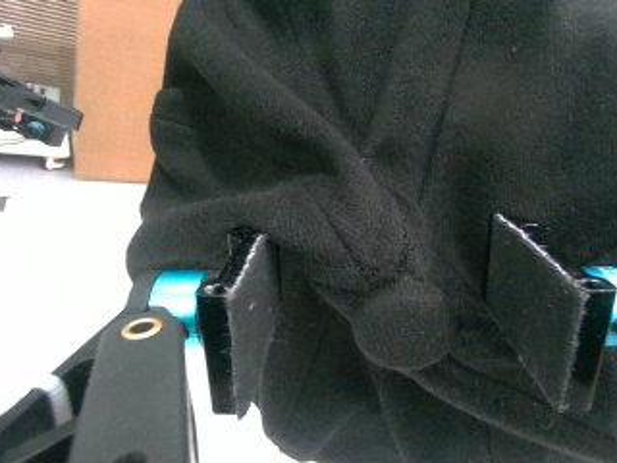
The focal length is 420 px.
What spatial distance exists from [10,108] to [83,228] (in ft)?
0.73

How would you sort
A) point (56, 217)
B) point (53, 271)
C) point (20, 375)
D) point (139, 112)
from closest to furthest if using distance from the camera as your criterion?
point (20, 375)
point (53, 271)
point (56, 217)
point (139, 112)

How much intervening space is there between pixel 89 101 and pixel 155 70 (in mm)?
306

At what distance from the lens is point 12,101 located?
47.6 cm

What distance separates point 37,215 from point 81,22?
142.0 centimetres

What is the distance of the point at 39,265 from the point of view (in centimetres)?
56.0

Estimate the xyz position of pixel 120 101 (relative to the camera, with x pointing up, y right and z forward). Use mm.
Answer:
(571, -819, 1893)

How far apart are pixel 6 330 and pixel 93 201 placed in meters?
0.31

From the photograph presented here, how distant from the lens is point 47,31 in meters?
2.22

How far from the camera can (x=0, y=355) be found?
1.426 ft

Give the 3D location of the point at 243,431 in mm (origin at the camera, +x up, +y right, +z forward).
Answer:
(-196, -63, 417)

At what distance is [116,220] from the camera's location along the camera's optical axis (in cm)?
69.0

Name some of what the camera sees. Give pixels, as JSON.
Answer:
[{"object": "black hat", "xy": [471, 143]}]

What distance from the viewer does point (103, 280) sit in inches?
22.13

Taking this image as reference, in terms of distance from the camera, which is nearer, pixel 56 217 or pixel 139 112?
pixel 56 217

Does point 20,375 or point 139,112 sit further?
point 139,112

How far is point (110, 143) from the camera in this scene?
1.96m

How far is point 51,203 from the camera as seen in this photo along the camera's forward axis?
0.69 m
